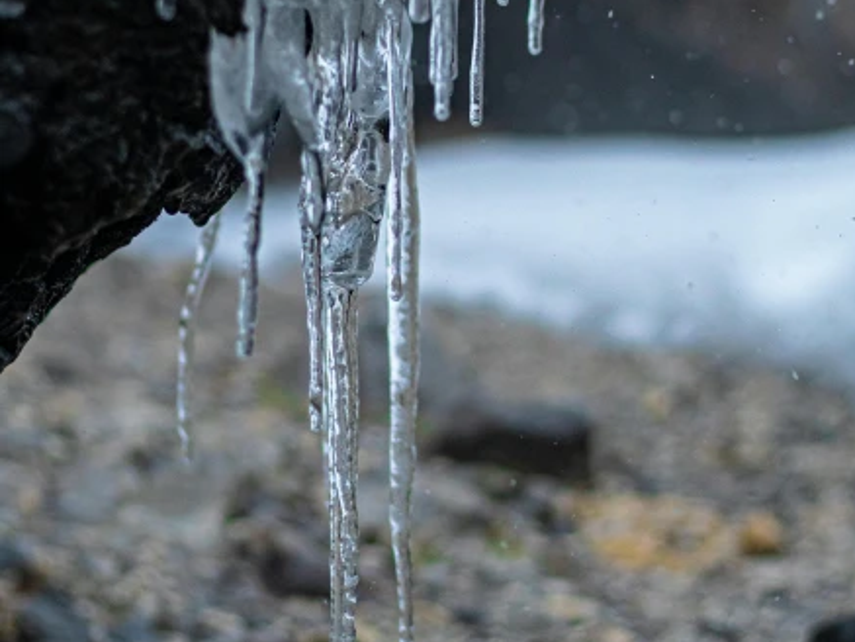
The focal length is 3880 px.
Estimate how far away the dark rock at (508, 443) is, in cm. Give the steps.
Edges: (429, 431), (593, 461)
True span ≈ 7.8 cm
Span in pixels = sqrt((593 - 429)^2 + (461 - 431)^2) = 167 px
Distance = focal length * true span / span in pixels = 3880 * 7.8 / 167 = 181.2 cm
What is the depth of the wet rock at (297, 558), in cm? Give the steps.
Edges: (285, 526), (285, 598)
True span ≈ 2.9 cm
Span in pixels = 598 - 526 = 72 px
Distance = focal length * true span / span in pixels = 3880 * 2.9 / 72 = 156.3 cm
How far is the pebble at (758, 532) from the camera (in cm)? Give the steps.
Edges: (737, 534), (785, 534)
True span ≈ 2.0 cm
Span in pixels = 785 - 737 = 48 px
Distance = focal length * true span / span in pixels = 3880 * 2.0 / 48 = 161.7 cm
